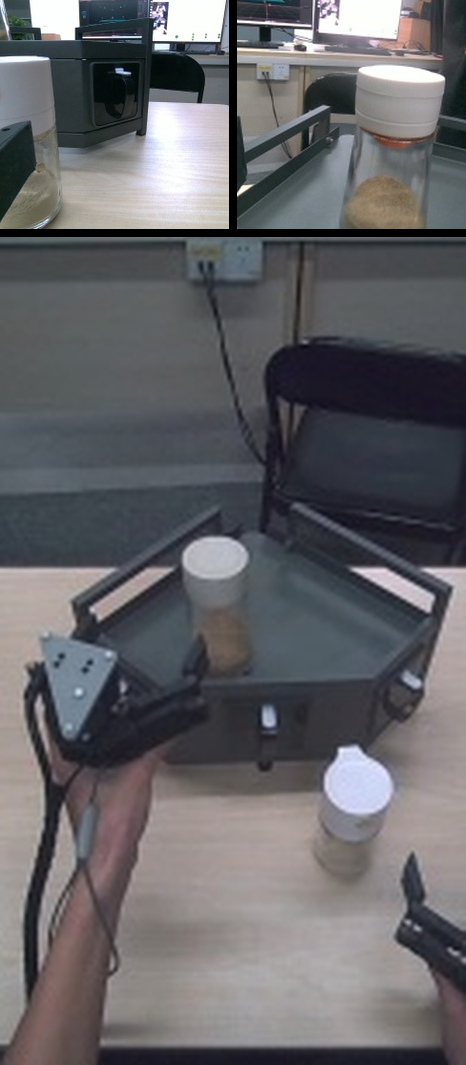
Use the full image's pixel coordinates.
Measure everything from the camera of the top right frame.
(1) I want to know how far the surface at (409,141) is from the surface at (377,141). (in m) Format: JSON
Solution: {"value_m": 0.02}
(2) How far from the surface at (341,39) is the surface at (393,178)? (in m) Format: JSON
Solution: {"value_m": 1.73}
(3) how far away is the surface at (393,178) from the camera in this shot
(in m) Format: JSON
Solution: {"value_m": 0.19}
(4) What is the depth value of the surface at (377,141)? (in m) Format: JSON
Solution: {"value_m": 0.19}
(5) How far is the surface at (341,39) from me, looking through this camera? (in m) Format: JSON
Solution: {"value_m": 1.82}
